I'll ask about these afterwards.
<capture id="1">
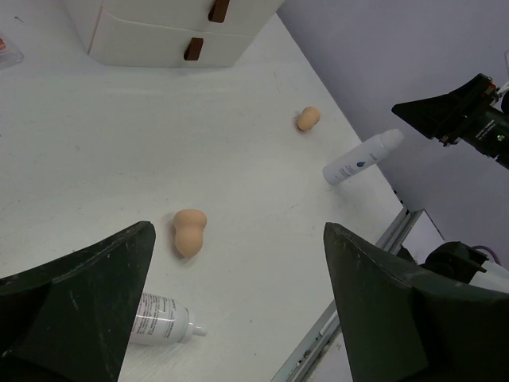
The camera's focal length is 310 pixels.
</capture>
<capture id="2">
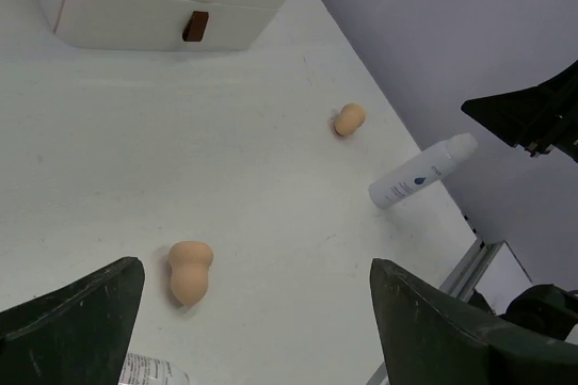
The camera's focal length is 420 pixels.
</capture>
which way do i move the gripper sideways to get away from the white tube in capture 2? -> Left.
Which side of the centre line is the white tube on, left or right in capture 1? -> Right.
